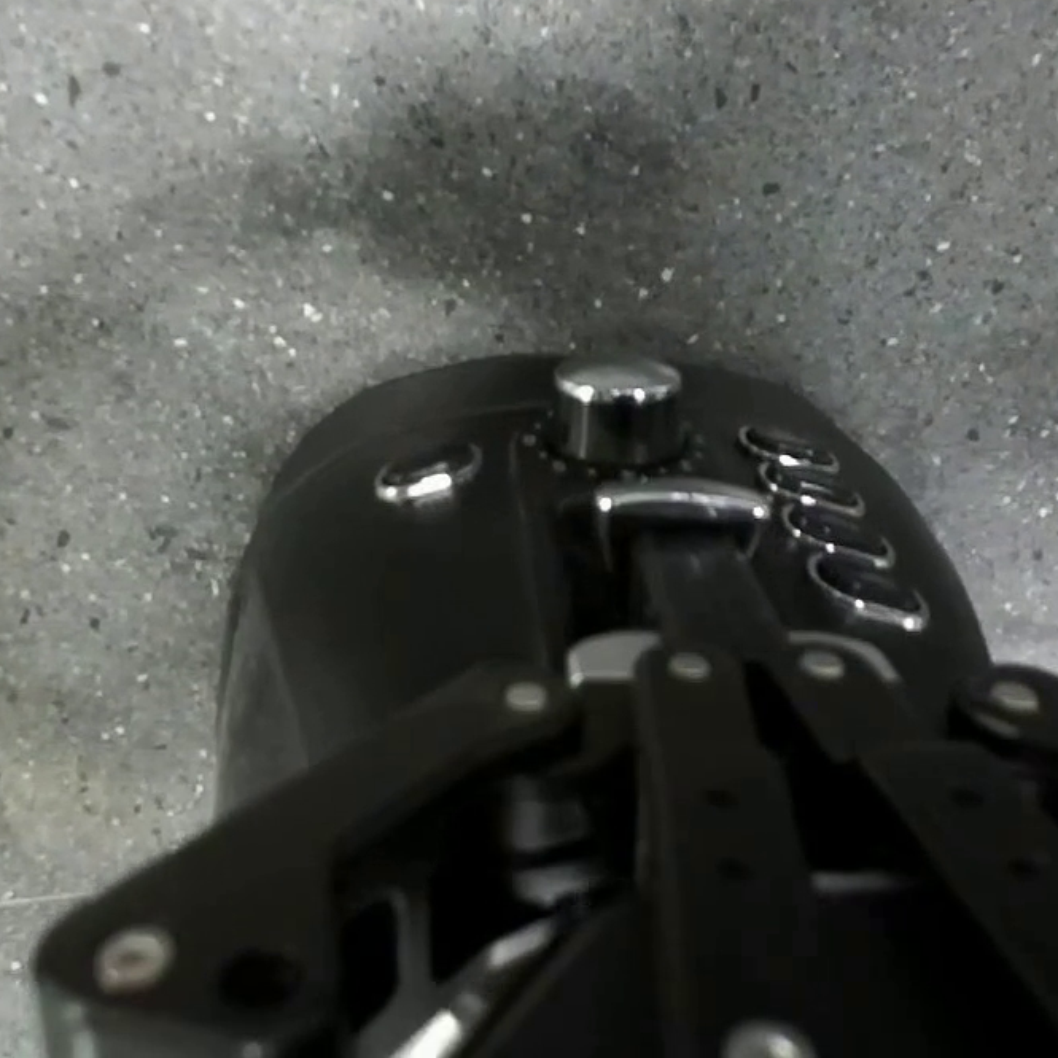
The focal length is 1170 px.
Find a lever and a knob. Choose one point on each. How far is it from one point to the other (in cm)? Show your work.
Lever: pixel (681, 505), depth ≈ 18.0 cm
Knob: pixel (619, 412), depth ≈ 19.8 cm
Gap across the image ≈ 1.7 cm
Depth gap = 19.8 − 18.0 = 1.8 cm
Distance = √(gap across the image² + depth gap²) = √(1.7² + 1.8²) = 2.5 cm
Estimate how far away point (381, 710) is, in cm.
16.6
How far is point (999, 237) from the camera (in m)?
0.271
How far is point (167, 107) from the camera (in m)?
0.242
